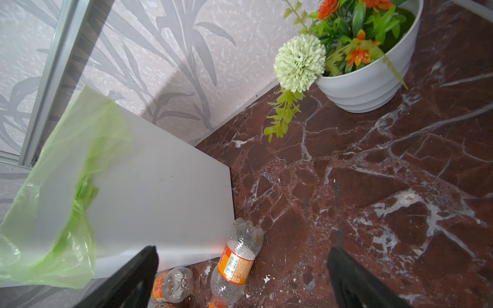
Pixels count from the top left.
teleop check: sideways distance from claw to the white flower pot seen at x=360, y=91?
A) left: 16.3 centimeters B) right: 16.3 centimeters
B)

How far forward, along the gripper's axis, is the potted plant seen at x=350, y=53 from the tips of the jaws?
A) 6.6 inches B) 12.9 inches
A)

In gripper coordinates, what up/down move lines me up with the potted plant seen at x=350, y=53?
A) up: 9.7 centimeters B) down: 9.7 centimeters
A)

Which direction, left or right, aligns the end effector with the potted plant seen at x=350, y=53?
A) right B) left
A)

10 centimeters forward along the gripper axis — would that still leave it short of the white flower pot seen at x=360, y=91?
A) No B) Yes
B)

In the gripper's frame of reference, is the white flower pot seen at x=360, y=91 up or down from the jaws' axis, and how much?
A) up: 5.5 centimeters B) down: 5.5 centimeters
A)

